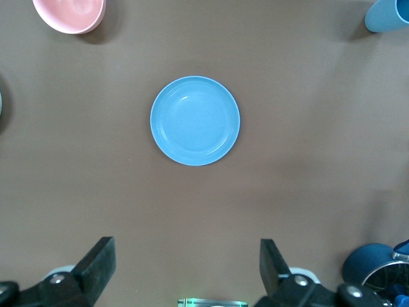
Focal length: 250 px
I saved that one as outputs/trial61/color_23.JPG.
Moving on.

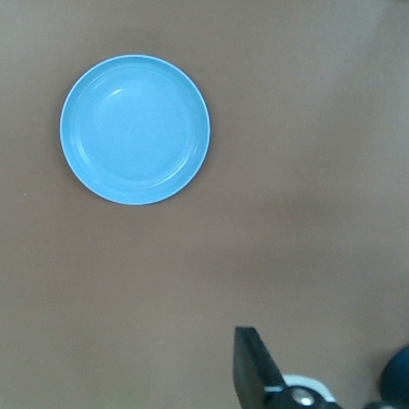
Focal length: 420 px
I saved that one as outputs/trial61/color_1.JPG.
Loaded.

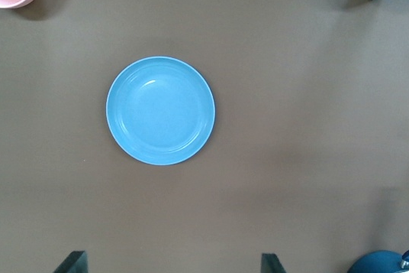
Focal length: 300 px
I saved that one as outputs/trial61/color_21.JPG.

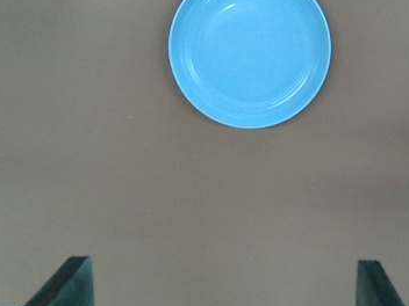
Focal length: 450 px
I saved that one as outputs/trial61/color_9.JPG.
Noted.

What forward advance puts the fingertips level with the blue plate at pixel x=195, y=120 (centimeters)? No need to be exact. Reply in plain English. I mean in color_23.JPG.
The forward distance from the fingertips along the gripper's pointing direction to the blue plate at pixel x=195, y=120 is 41 centimetres.

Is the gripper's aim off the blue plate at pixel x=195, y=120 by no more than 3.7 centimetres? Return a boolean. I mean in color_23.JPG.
False

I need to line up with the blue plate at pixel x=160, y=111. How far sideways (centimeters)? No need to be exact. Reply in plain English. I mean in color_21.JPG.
Seen from the wrist camera, the blue plate at pixel x=160, y=111 is offset from the fingertips by 5 centimetres left.

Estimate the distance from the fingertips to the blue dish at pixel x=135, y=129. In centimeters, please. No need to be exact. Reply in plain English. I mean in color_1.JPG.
From the end effector fingertips to the blue dish at pixel x=135, y=129 it is 43 centimetres.

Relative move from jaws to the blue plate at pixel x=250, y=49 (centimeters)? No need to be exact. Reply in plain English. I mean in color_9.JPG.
The three-part move needed to put the fingertips on the blue plate at pixel x=250, y=49 is 0 centimetres right, 9 centimetres up and 42 centimetres forward.

